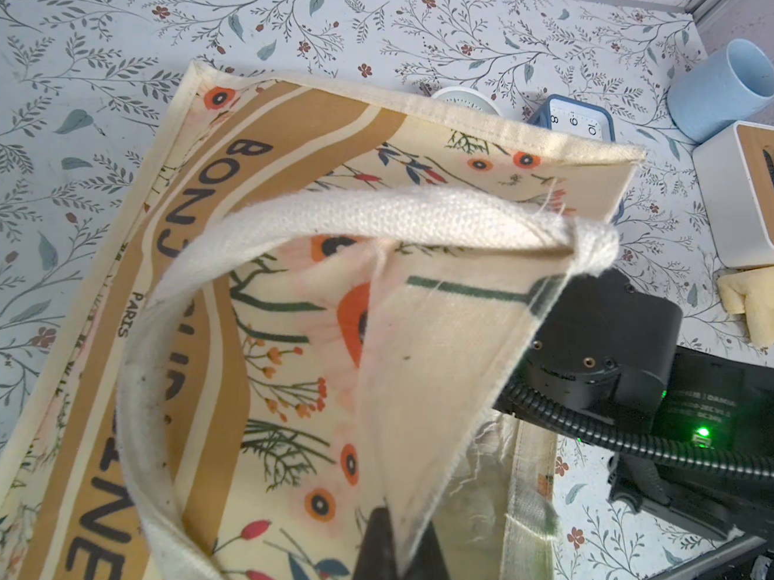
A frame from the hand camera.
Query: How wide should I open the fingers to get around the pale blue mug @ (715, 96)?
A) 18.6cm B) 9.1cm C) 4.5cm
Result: B
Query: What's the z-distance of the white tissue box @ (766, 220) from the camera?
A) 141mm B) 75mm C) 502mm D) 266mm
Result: C
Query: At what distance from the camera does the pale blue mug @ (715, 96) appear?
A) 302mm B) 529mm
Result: B
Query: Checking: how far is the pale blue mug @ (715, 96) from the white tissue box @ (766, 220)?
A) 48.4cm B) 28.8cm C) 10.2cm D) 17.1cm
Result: D
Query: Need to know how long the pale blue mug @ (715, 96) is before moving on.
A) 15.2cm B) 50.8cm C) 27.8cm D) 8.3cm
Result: A
